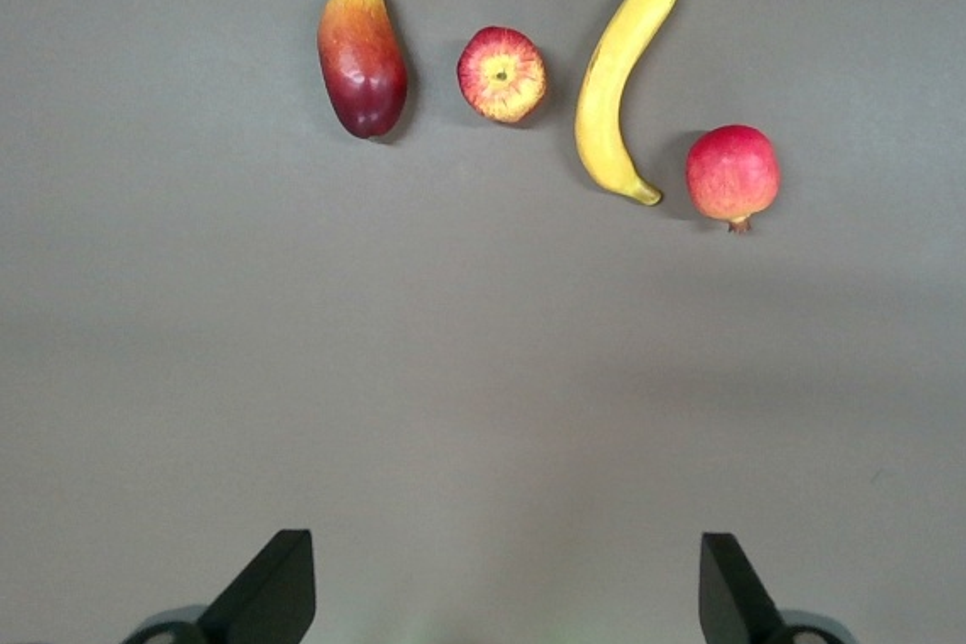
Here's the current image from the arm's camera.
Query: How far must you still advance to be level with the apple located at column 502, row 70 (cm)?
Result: About 36.9 cm along the axis.
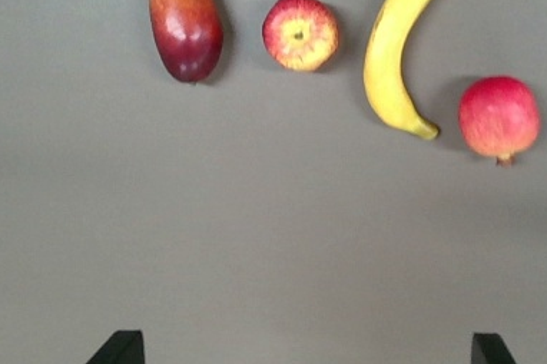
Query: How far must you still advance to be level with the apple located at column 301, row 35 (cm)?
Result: About 36.3 cm along the axis.
